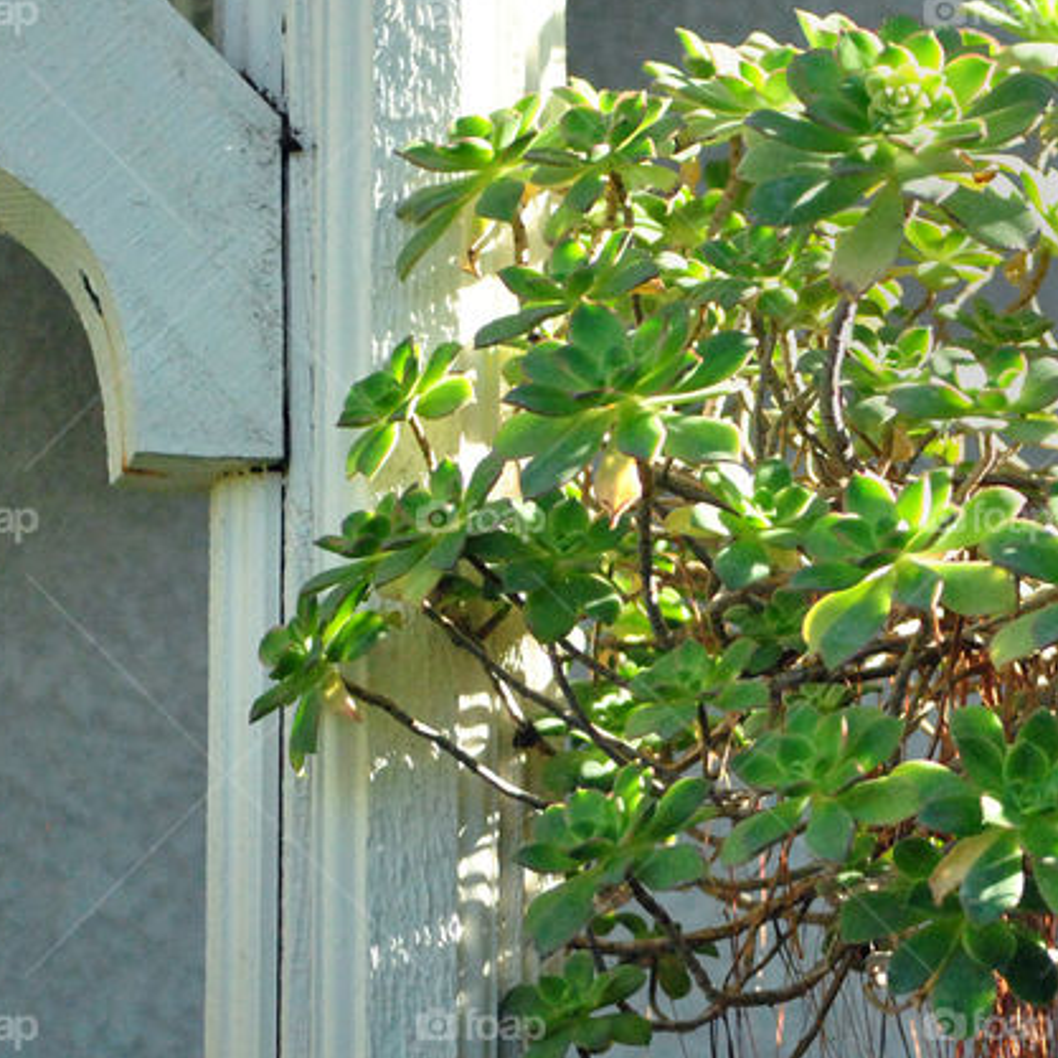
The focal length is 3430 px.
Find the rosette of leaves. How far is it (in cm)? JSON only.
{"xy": [889, 145], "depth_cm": 104.3}
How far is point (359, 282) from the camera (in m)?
1.175
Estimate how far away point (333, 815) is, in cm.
115.9
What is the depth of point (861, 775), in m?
1.051
